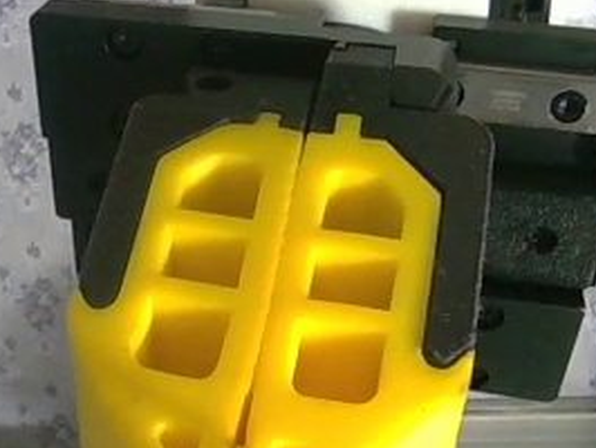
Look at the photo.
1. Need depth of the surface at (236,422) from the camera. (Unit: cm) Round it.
10 centimetres
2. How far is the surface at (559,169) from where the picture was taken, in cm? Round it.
16 centimetres
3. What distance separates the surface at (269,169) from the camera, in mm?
121 millimetres
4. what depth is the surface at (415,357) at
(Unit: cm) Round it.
11 centimetres
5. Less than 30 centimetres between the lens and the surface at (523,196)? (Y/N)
Y
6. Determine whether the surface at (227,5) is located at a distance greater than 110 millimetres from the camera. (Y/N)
Y
